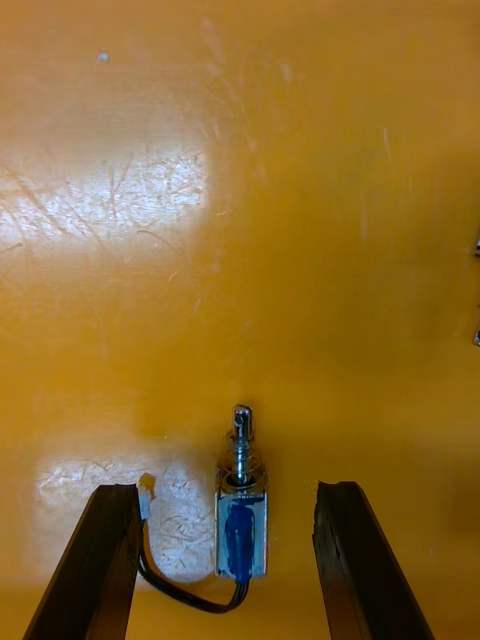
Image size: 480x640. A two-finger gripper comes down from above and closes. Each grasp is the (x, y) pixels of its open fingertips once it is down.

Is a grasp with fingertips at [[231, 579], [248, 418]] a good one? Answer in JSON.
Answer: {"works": false, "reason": "too_narrow"}

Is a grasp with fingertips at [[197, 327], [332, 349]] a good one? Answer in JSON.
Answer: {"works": false, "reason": "misses"}

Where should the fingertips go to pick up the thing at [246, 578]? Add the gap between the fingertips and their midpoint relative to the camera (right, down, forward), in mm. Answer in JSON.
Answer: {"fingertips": [[181, 514], [302, 526]], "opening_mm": 38, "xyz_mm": [4, 65, 121]}

